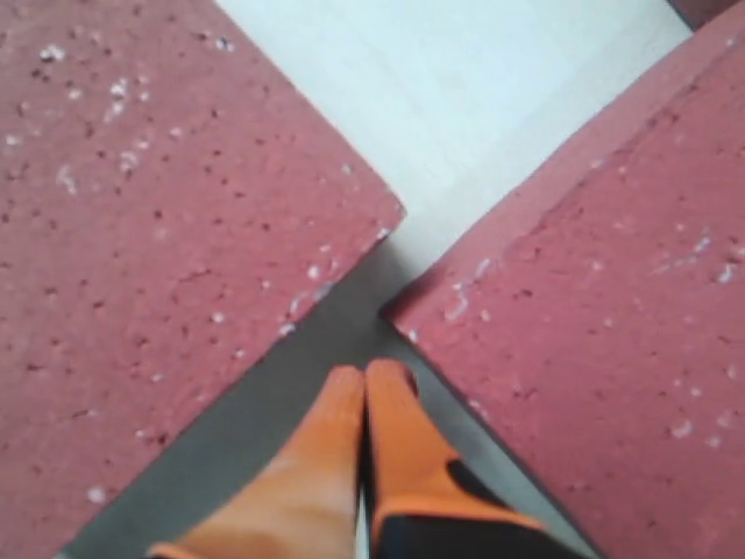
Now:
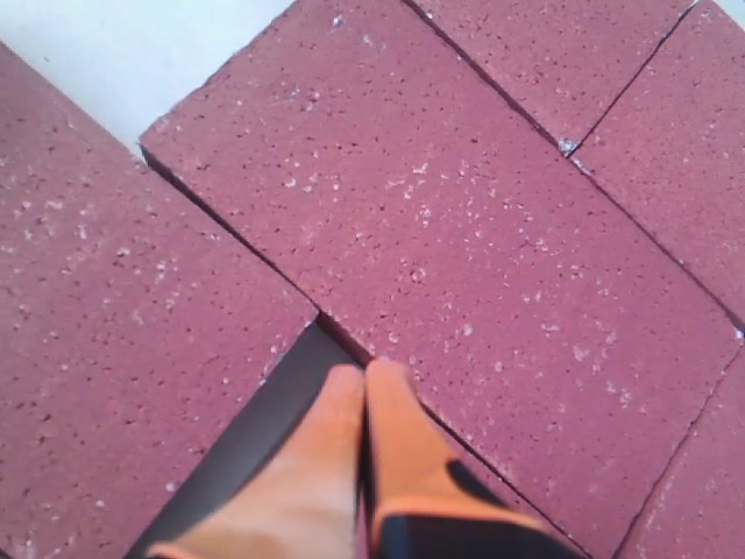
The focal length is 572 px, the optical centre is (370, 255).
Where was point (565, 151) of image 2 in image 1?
out of view
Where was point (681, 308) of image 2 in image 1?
out of view
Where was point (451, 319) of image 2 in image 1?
out of view
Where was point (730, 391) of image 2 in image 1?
out of view
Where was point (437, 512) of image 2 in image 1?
on the gripper
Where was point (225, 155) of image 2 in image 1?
[565, 370]
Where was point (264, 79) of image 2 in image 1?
[649, 220]
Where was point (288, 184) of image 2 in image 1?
[675, 433]
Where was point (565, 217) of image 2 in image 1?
out of view
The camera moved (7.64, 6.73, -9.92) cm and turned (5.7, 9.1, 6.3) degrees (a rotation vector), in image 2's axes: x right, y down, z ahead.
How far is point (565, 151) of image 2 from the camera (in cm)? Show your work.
Same point in image 1: out of view, so can't triangulate
Estimated depth ~ 24.5 cm
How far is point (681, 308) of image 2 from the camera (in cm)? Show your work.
Same point in image 1: out of view, so can't triangulate
Estimated depth ~ 24.7 cm
